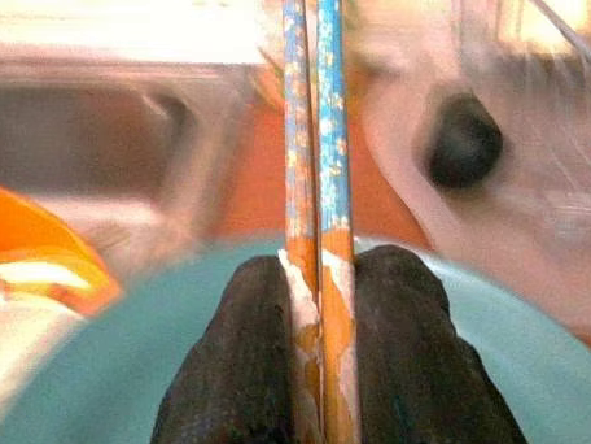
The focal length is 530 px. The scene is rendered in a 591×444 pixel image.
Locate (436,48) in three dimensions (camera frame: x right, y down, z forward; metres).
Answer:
(0.118, -0.146, 0.444)

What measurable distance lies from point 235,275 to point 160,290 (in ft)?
0.447

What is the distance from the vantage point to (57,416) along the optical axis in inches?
7.17

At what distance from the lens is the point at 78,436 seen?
182mm

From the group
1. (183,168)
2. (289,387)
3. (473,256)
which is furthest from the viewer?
(183,168)

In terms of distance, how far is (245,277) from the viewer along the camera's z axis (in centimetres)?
8.9

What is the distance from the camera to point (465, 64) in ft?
1.360

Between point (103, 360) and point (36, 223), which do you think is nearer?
point (103, 360)

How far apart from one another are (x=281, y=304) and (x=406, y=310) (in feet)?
0.062

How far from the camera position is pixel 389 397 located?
6.4cm

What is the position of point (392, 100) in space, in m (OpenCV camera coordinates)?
(0.073, -0.092, 0.400)

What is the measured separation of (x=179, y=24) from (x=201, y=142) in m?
0.181

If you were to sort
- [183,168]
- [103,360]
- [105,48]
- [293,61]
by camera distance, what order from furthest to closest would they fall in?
1. [105,48]
2. [183,168]
3. [103,360]
4. [293,61]

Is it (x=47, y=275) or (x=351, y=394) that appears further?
(x=47, y=275)

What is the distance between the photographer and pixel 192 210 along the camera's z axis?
1.061 ft

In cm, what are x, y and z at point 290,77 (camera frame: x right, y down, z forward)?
(-0.1, -3.3, 11.8)

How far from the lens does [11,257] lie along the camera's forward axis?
1.472ft

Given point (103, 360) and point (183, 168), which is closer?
point (103, 360)

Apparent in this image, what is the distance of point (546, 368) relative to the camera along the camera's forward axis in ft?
0.645

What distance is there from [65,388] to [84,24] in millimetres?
436

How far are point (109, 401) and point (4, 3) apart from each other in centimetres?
50.1

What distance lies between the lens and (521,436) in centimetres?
6.3

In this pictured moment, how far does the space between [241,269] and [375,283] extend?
0.025 meters
